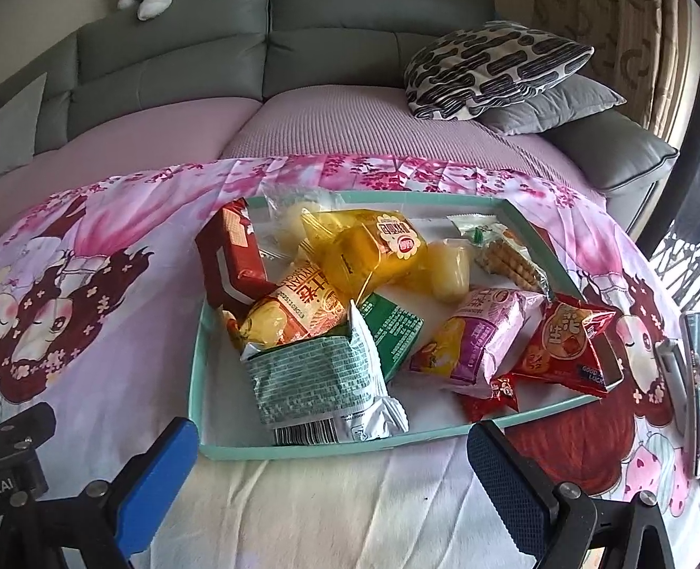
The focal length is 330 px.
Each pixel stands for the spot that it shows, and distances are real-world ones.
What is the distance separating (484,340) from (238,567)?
182 millimetres

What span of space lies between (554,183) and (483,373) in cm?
48.0

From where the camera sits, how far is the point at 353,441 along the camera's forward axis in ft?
0.44

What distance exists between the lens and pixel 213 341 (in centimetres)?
20.4

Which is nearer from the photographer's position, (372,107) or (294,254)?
(294,254)

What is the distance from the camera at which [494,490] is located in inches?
3.15

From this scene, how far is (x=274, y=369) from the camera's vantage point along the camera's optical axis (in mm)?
148

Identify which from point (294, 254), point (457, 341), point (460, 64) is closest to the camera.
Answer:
point (457, 341)

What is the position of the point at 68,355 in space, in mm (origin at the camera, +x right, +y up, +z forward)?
(-238, -51, 192)

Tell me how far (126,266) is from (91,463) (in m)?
0.20

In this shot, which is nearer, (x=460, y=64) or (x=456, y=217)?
(x=456, y=217)

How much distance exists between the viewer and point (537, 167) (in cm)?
52.4

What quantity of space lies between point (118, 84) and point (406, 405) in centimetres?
124.0

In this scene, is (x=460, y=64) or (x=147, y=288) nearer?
(x=147, y=288)

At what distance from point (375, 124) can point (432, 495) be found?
0.56 m

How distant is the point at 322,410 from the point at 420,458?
0.07 m

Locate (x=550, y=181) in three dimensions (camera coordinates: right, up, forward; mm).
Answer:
(351, 191, 471)

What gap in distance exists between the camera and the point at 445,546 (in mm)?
125

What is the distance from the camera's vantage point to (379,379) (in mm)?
155

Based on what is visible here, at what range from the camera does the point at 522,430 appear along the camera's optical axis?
0.575ft

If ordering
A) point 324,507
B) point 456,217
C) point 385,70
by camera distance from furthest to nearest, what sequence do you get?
point 385,70, point 456,217, point 324,507

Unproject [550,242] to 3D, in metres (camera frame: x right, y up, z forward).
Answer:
(0.235, 0.056, 0.328)

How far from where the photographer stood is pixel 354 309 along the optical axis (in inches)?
6.07
